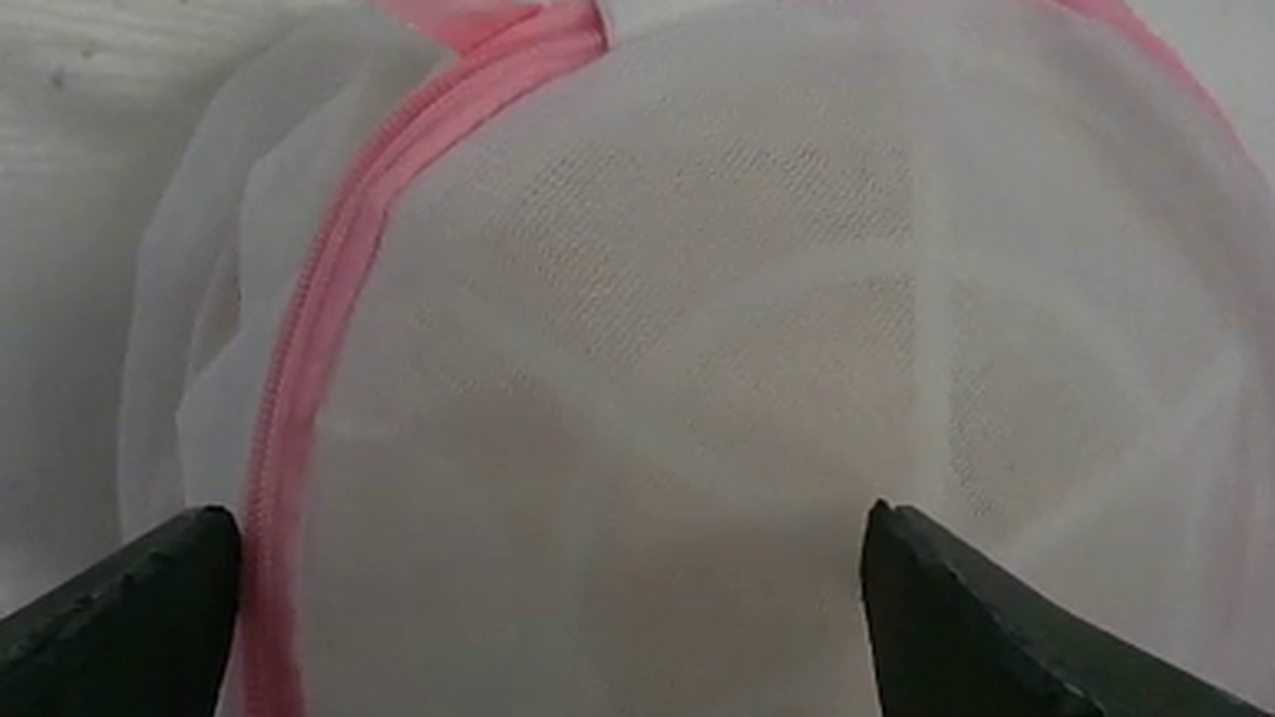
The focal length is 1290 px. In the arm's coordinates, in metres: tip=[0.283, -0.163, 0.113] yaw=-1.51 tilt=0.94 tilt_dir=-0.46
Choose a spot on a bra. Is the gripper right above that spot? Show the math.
Bra: pixel (718, 616)
Where the gripper would land: (568, 523)
Gap right in the picture ≈ 0.015 m
Gap up in the picture ≈ -0.011 m
Picture right, in the arm's axes = (cos(yaw), sin(yaw)) = (cos(-1.51), sin(-1.51)) = (0.061, -0.998)
Picture up, in the arm's axes = (-sin(yaw), cos(yaw)) = (0.998, 0.061)
Move = gap right * picture right + gap up * picture up = 0.015 * (0.061, -0.998) + (-0.011) * (0.998, 0.061) = (-0.010, -0.016) m
Goal = tip + move = (0.283, -0.163) + (-0.010, -0.016) = (0.273, -0.179) m
Distance to move = sqrt((-0.010)^2 + (-0.016)^2) = 0.019 m
Lined up (within 0.02 m)? 0.019 < 0.02, so yes
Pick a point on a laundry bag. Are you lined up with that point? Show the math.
Laundry bag: pixel (883, 335)
Where the gripper would land: (568, 523)
Gap right in the picture ≈ 0.035 m
Gap up in the picture ≈ 0.022 m
Picture right, in the arm's axes = (cos(yaw), sin(yaw)) = (cos(-1.51), sin(-1.51)) = (0.061, -0.998)
Picture up, in the arm's axes = (-sin(yaw), cos(yaw)) = (0.998, 0.061)
Move = gap right * picture right + gap up * picture up = 0.035 * (0.061, -0.998) + 0.022 * (0.998, 0.061) = (0.024, -0.034) m
Goal = tip + move = (0.283, -0.163) + (0.024, -0.034) = (0.307, -0.197) m
Distance to move = sqrt(0.024^2 + (-0.034)^2) = 0.042 m
Lined up (within 0.02 m)? 0.042 >= 0.02, so no
